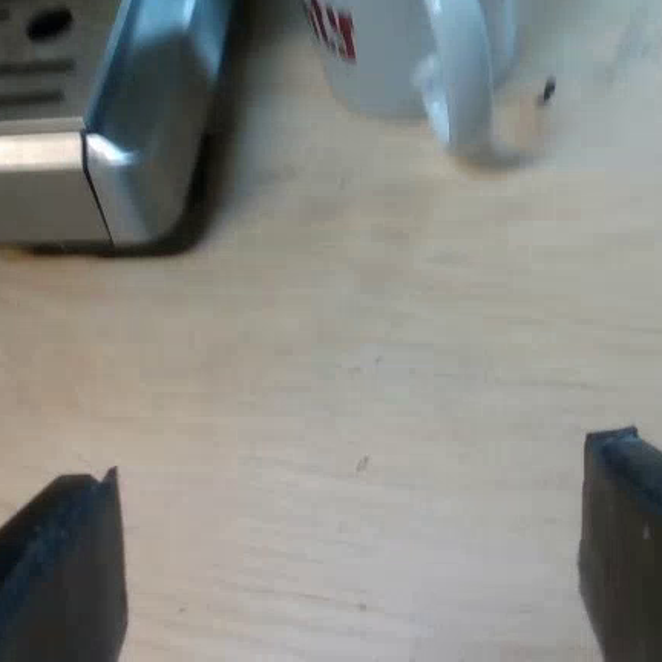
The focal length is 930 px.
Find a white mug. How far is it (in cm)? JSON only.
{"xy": [396, 11], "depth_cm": 32.5}
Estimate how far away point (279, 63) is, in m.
0.409
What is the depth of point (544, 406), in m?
0.299
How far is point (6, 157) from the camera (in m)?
0.333
